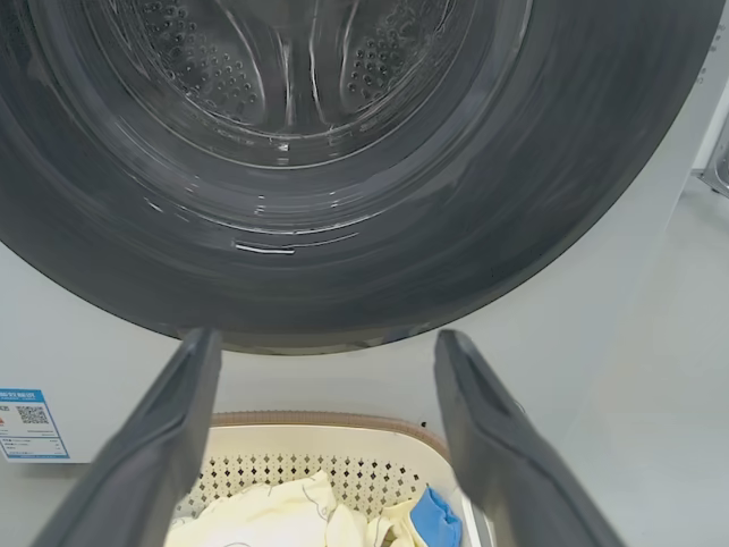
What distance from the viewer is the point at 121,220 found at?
0.368m

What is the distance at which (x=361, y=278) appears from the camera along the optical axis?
0.397m

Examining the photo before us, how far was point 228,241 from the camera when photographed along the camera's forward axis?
0.391 metres

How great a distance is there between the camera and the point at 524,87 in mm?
351

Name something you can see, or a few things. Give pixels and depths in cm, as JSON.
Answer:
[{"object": "steel drum", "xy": [212, 61], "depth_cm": 38.3}]

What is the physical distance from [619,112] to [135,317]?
34.7 centimetres

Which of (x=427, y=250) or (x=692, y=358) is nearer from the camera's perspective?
(x=427, y=250)

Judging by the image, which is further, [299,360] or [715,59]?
[299,360]

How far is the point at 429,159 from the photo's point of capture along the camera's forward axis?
1.306ft

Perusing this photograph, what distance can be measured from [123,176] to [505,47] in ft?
0.872

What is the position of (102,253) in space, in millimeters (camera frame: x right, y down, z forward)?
(-180, -13, 370)

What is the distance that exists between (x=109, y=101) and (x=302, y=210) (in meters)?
0.153

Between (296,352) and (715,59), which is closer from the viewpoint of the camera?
(715,59)

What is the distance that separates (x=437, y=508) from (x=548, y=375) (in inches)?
6.18

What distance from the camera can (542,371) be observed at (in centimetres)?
51.8

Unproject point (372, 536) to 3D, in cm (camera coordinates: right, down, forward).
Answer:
(0.6, 22.2, 47.5)

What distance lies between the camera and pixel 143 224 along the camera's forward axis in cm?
37.3

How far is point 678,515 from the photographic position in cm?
59.7
